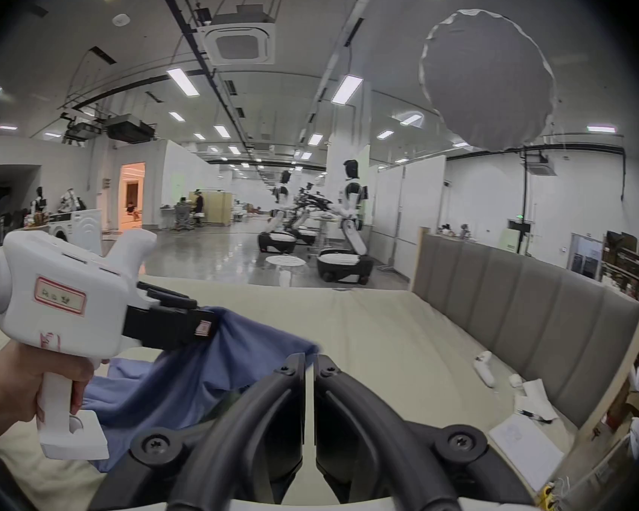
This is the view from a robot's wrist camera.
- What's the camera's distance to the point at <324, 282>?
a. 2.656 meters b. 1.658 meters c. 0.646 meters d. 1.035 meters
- a. 2.656 meters
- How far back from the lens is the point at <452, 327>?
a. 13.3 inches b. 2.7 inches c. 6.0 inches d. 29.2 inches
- d. 29.2 inches
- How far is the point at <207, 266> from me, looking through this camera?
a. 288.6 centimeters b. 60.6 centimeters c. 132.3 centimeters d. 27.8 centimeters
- a. 288.6 centimeters
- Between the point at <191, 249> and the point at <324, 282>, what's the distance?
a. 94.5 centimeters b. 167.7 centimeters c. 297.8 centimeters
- c. 297.8 centimeters
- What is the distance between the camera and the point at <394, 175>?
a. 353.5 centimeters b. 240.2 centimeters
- a. 353.5 centimeters
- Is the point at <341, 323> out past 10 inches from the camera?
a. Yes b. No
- a. Yes
